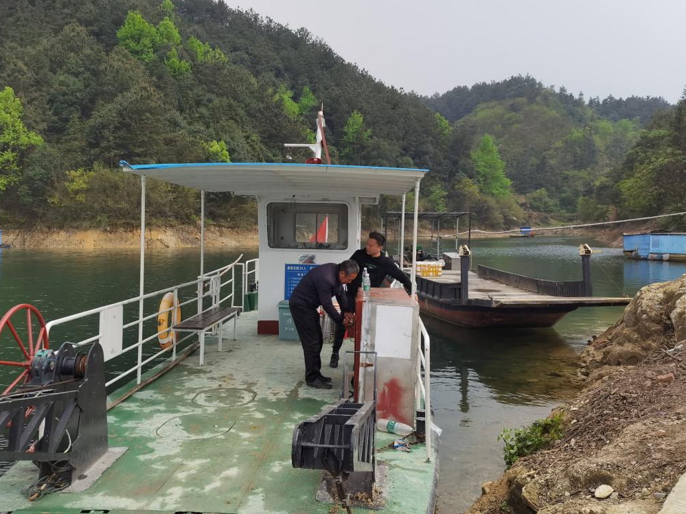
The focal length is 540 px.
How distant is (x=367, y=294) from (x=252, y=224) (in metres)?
47.1

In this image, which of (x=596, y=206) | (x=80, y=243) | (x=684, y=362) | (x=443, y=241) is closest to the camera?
(x=684, y=362)

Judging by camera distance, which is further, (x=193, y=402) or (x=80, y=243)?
(x=80, y=243)

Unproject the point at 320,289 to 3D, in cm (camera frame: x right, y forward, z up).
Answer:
(-26, 606, -37)

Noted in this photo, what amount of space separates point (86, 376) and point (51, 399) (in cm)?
43

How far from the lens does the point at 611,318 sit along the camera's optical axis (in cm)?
1803

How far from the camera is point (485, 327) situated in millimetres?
14853

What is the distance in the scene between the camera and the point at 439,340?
14607 millimetres

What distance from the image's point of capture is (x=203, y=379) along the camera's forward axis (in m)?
6.87

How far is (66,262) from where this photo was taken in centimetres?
3287

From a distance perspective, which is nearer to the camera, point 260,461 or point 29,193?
point 260,461

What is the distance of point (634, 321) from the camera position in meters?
11.0

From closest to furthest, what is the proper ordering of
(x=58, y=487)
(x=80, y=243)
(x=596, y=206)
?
1. (x=58, y=487)
2. (x=80, y=243)
3. (x=596, y=206)

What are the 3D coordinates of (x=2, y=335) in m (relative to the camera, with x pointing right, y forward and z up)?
(-9.12, 14.16, -2.09)

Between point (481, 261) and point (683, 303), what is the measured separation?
28736 mm

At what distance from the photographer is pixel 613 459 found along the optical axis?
13.3ft

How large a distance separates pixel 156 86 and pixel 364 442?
228 feet

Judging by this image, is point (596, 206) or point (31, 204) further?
point (596, 206)

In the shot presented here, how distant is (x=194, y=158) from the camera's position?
54.1m

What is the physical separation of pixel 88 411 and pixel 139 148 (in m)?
53.6

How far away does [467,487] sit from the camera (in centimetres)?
622

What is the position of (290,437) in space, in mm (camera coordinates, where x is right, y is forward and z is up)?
(-495, 5045, -1677)

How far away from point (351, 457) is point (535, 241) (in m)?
71.2
